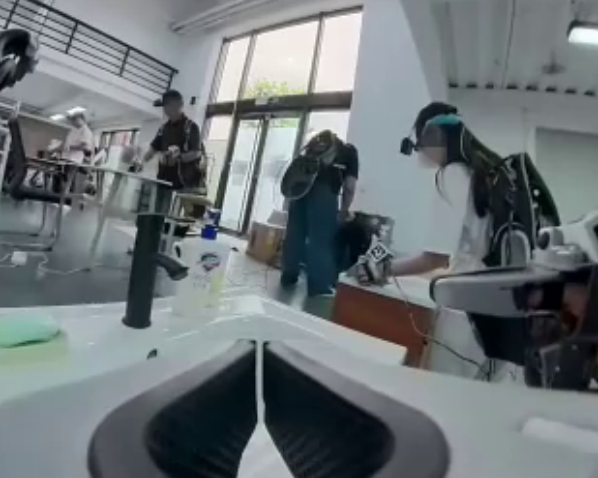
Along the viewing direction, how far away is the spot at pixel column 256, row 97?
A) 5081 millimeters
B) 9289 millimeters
A) 5081 millimeters
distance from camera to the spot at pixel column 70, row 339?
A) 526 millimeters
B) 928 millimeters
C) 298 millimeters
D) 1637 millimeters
C) 298 millimeters
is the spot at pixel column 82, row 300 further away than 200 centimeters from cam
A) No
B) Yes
A) No
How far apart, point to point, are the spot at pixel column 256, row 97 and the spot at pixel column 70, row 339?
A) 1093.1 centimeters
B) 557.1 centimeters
B) 557.1 centimeters
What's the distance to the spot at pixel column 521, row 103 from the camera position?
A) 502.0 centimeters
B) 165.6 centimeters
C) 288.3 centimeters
C) 288.3 centimeters
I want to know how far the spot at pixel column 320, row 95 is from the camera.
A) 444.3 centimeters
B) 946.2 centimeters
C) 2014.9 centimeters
A) 444.3 centimeters
